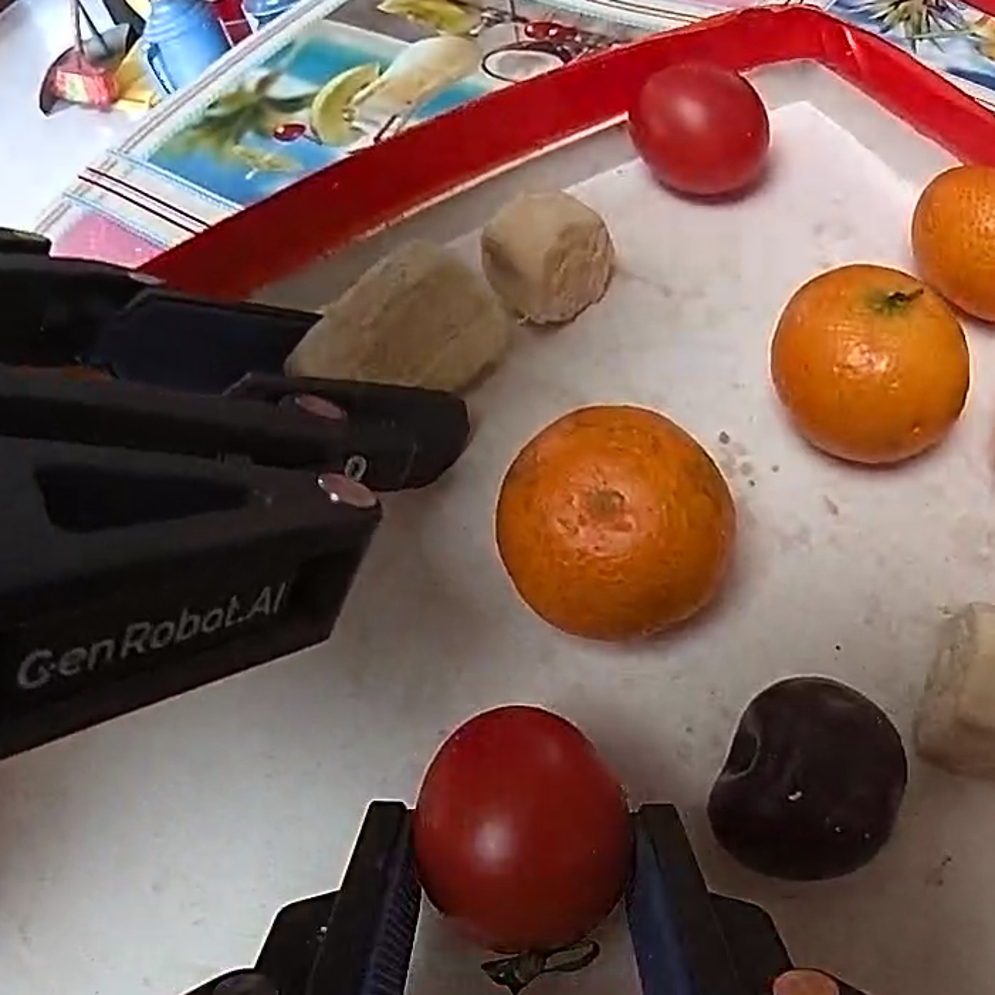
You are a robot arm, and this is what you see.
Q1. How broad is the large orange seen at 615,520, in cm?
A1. Around 3.6 cm, I'd say.

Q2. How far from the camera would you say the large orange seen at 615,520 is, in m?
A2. It's about 0.121 m away.

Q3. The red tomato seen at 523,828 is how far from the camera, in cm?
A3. It's roughly 10.4 cm from the lens.

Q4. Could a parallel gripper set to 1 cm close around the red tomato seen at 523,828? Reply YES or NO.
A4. NO

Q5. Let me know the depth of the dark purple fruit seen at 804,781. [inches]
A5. Depth: 4.3 in.

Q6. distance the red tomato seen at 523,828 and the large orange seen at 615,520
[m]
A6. ~0.044 m

